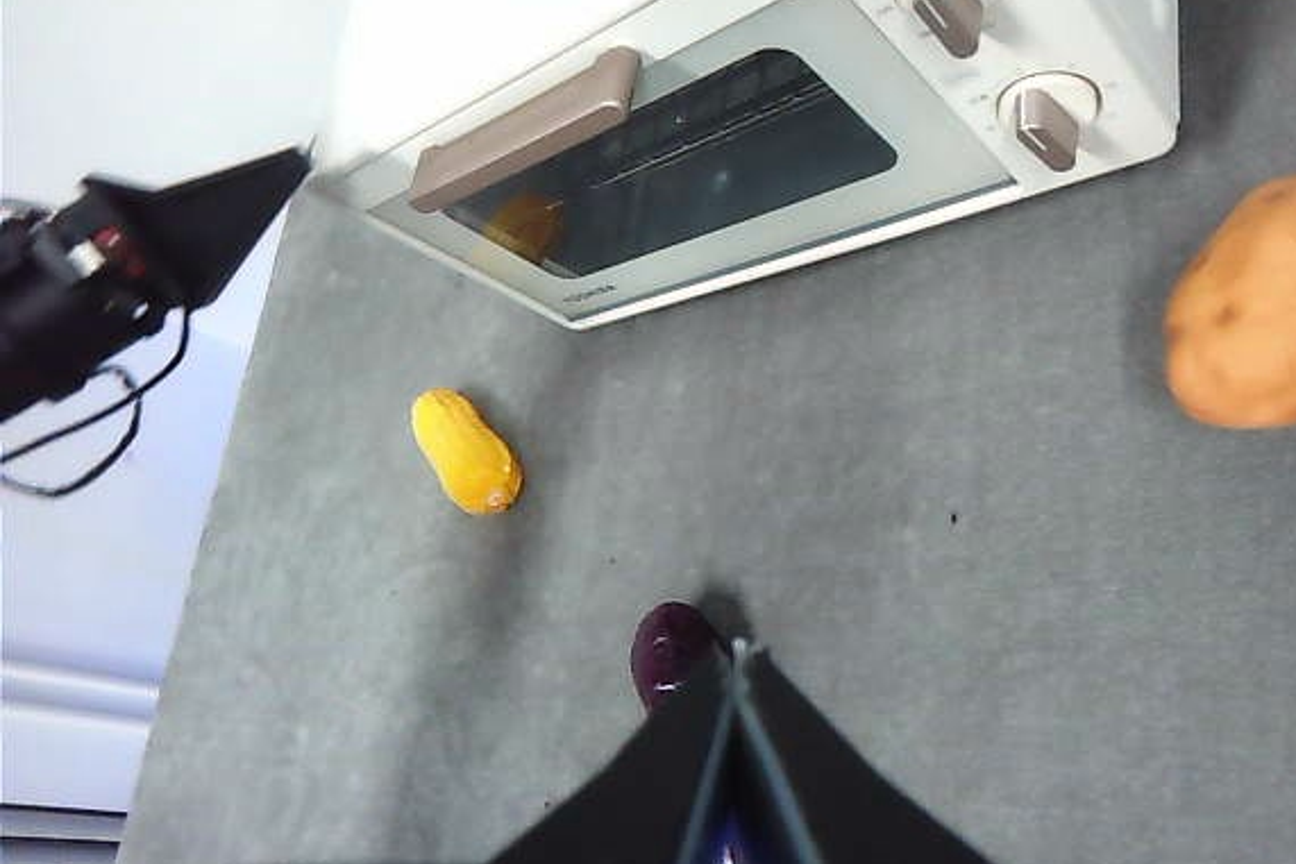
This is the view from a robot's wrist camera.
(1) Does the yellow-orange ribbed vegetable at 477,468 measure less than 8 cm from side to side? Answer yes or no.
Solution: yes
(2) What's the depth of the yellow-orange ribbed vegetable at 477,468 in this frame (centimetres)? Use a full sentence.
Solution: Seen from the camera, the yellow-orange ribbed vegetable at 477,468 lies at a depth of 63.0 cm.
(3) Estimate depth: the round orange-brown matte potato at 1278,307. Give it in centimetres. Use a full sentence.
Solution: Looking through the camera, the round orange-brown matte potato at 1278,307 is about 33.5 cm away.
